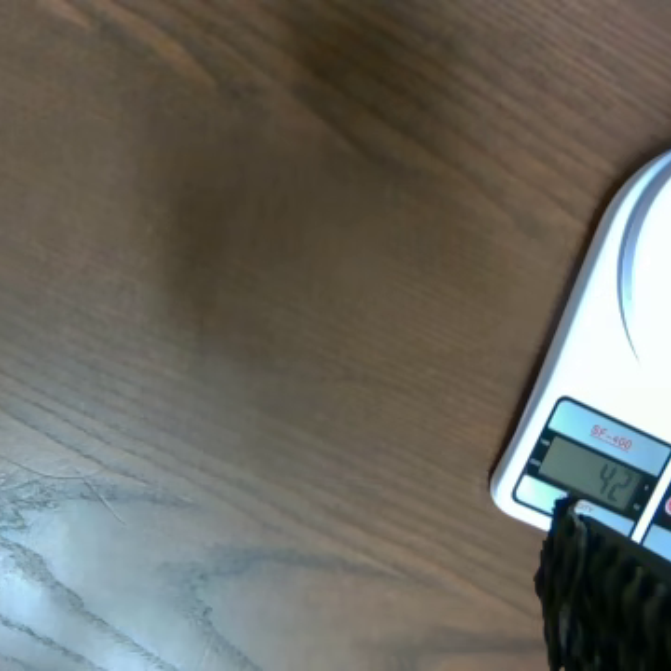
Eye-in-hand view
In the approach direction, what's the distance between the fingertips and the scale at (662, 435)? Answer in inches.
6.6

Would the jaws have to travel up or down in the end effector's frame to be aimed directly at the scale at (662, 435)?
down

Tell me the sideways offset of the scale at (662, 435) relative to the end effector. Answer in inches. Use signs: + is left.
-7.4

